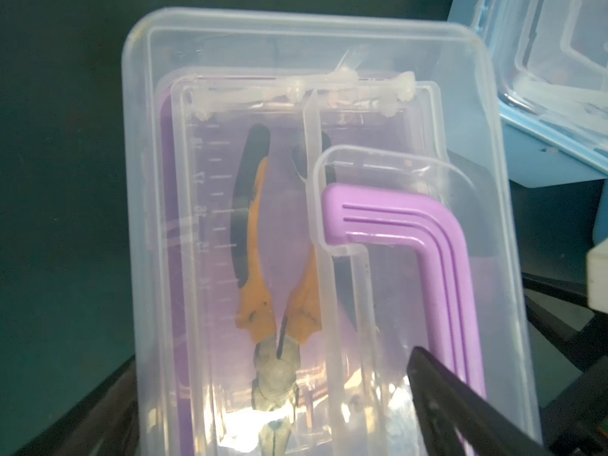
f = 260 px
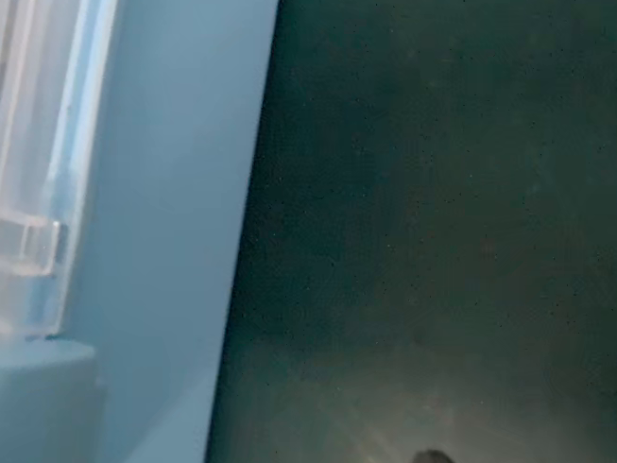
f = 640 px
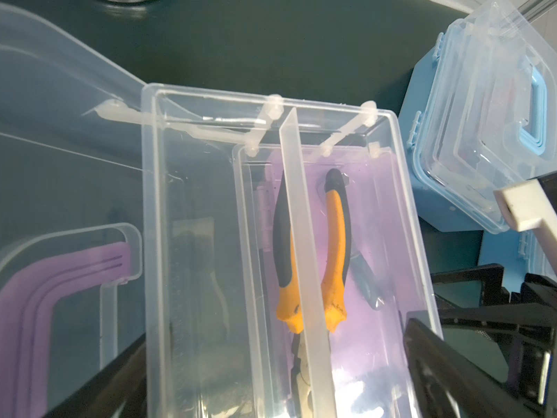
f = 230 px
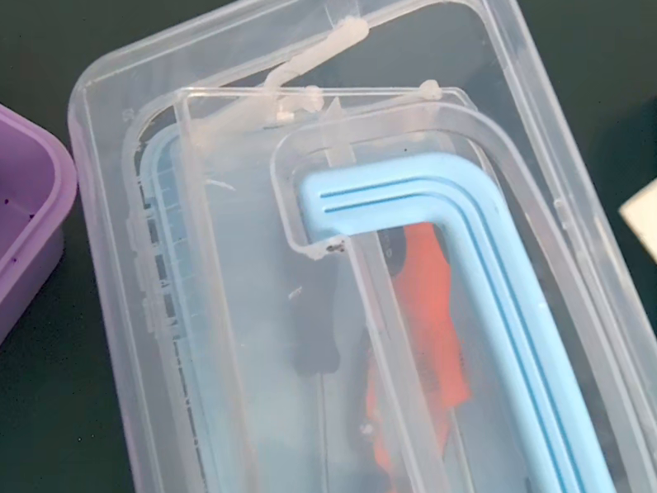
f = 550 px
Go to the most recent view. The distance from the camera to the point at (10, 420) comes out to 24.9 centimetres.
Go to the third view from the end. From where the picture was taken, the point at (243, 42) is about 16.4 centimetres away.
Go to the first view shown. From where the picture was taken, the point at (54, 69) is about 16.8 centimetres away.
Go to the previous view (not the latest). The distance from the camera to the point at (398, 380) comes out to 9.6 centimetres.
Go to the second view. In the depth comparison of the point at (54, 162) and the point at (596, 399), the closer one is the point at (54, 162).
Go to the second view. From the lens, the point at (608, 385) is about 14.3 centimetres away.
